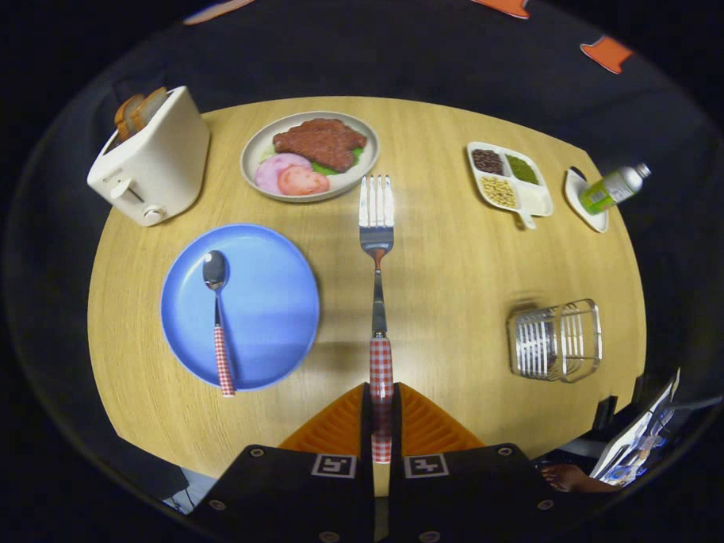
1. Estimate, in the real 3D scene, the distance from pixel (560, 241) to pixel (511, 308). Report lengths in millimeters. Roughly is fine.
I'd say 186 mm.
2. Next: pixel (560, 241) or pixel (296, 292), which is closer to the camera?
Pixel (296, 292) is the nearer one.
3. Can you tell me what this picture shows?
A gripper holds a fork with a checkered handle above a wooden table set with plates, food, a toaster, a wire basket and a bottle.
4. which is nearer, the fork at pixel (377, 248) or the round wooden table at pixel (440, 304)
Pretty sure it's the fork.
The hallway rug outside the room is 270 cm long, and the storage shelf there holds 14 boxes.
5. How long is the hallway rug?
270 cm
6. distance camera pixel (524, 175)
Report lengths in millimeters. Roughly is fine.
That's 366 mm.
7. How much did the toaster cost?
The photo can't tell me its price.
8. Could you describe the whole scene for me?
A light wooden table is seen from above, with a gripper with orange fingers holding a fork in the foreground. On the table are a white toaster with bread, a plate of meat and sliced vegetables, a blue plate with a spoon, a divided dish, a wire basket, and a bottle on a small white dish. The surroundings are mostly dark, with a few orange objects near the top edge.
